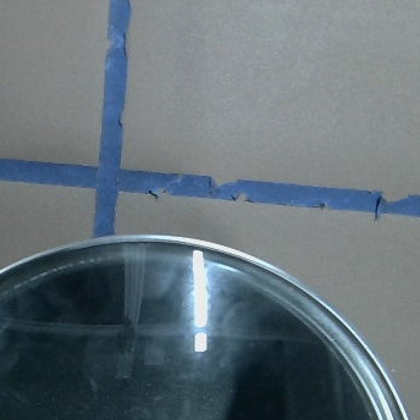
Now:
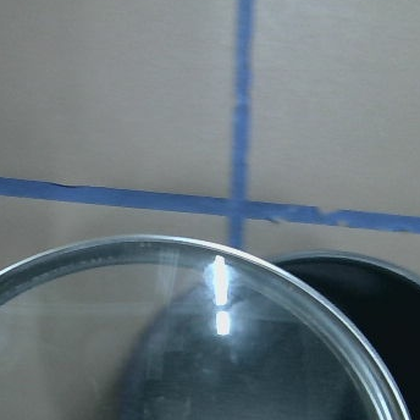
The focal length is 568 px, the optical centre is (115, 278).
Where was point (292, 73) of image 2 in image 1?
[181, 7]
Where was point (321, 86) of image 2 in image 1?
[219, 23]
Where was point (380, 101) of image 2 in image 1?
[295, 42]
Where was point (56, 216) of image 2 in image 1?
out of view
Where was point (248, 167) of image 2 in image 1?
[124, 128]
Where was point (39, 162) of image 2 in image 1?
out of view
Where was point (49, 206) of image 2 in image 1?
out of view
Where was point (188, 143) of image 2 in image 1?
[48, 97]
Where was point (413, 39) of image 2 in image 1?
out of view
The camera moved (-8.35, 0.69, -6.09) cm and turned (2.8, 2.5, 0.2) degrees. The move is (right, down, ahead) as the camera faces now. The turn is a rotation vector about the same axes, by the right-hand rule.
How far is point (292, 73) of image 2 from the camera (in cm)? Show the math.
Match in image 1: (181, 7)
Lens distortion: small
Corrected for the turn = (181, 7) rotated by (-2.8, -2.5, -0.2) degrees = (154, 41)
Parallax in x = 154 − 292 = -138 px
Pixels from centre = 154 − 115 = 39 px
Depth = (focal length × move right − pixels from centre × move ahead) / parallax = (568 × (-8.35) − 39 × (-6.09)) / (-138) = (-4742.8 − (-237.51)) / (-138) = -4505.29 / (-138) = 32.6 cm
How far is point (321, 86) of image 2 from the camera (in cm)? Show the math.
Match in image 1: (219, 23)
Lens distortion: small
Corrected for the turn = (219, 23) rotated by (-2.8, -2.5, -0.2) degrees = (191, 57)
Parallax in x = 191 − 321 = -130 px
Pixels from centre = 191 − 115 = 76 px
Depth = (focal length × move right − pixels from centre × move ahead) / parallax = (568 × (-8.35) − 76 × (-6.09)) / (-130) = (-4742.8 − (-462.84)) / (-130) = -4279.96 / (-130) = 32.9 cm
